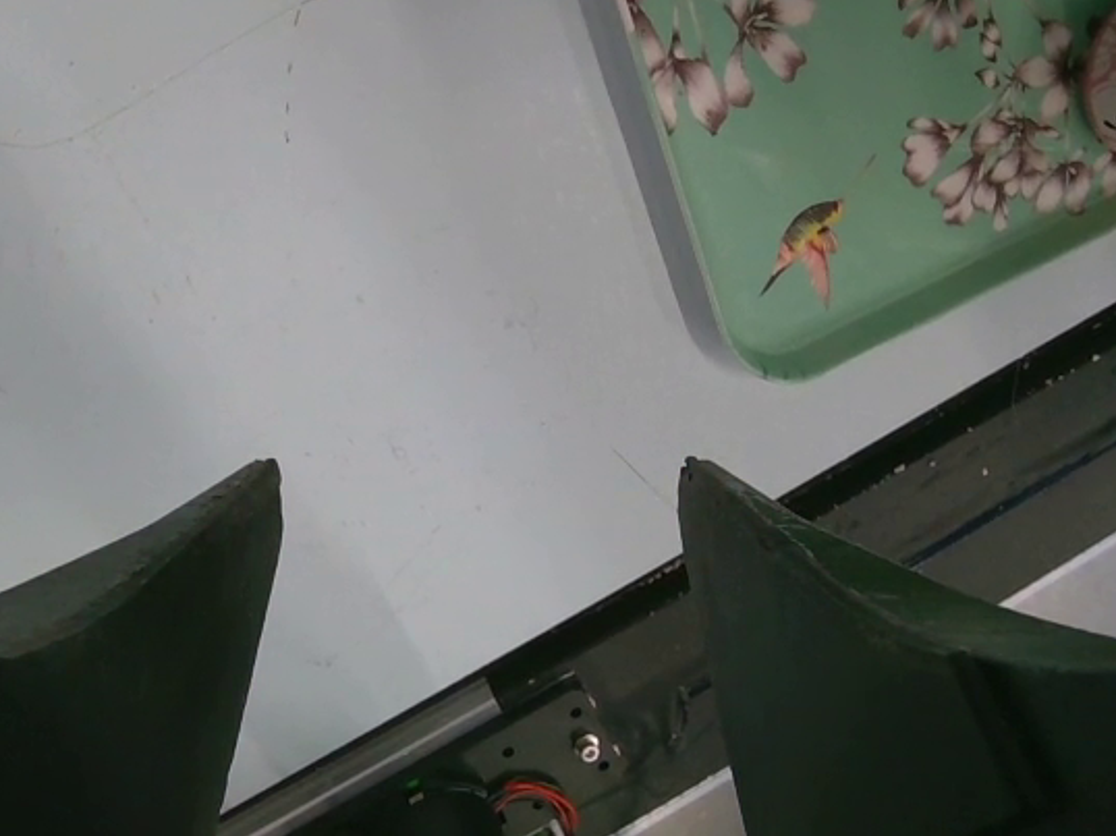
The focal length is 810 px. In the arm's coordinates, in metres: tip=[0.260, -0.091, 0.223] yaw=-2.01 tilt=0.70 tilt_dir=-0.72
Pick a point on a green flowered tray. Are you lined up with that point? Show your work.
Green flowered tray: at (857, 44)
Where the gripper would land if it went straight down: (370, 319)
Gap right in the image ≈ 0.228 m
Gap up in the image ≈ 0.121 m
Image right, in the arm's axes = (cos(yaw), sin(yaw)) = (cos(-2.01), sin(-2.01)) = (-0.425, -0.905)
Image up, in the arm's axes = (-sin(yaw), cos(yaw)) = (0.905, -0.425)
Move = gap right × image right + gap up × image up = 0.228 × (-0.425, -0.905) + 0.121 × (0.905, -0.425) = (0.013, -0.258) m
Goal = tip + move = (0.260, -0.091) + (0.013, -0.258) = (0.273, -0.349) m
Distance to move = √(0.013² + (-0.258)²) = 0.258 m
Lined up (within 0.02 m)? 0.258 ≥ 0.02, so no
